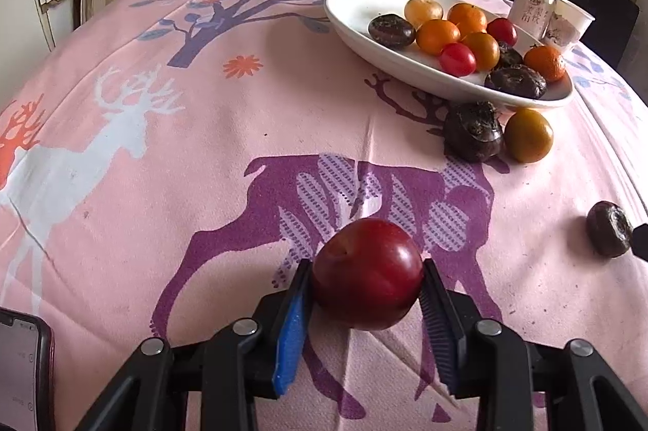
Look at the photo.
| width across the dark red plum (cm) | 4 |
